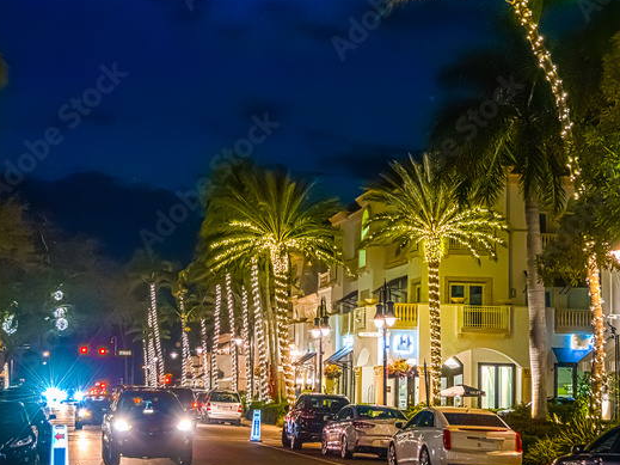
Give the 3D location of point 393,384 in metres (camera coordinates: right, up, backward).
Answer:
(4.30, -7.78, -62.80)

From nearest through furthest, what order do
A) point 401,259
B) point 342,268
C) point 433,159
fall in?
1. point 433,159
2. point 401,259
3. point 342,268

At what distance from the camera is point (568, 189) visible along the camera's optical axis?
53354 millimetres

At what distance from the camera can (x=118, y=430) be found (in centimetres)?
2673

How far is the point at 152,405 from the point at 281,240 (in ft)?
114

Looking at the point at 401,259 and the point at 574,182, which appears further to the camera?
the point at 401,259

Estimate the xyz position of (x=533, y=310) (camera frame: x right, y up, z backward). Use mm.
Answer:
(6942, -2407, -37871)

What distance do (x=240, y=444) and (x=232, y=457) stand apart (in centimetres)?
832

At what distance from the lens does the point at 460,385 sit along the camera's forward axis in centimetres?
5178

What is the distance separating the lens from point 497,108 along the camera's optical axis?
36519 millimetres

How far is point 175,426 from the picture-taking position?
27045mm

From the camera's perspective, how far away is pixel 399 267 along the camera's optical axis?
62728mm

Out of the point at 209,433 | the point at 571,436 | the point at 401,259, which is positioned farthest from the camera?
the point at 401,259

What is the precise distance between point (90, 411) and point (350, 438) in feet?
86.9

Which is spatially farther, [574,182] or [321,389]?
[321,389]

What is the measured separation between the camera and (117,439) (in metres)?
26.8

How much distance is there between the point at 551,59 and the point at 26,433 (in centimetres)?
1530

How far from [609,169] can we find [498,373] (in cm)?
3762

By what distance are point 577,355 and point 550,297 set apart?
122 inches

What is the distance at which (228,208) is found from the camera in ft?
213

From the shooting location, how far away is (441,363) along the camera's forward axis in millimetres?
49457

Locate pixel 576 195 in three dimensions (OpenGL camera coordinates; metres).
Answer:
(4.98, 0.69, -22.70)

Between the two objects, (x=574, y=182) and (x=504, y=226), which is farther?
(x=504, y=226)
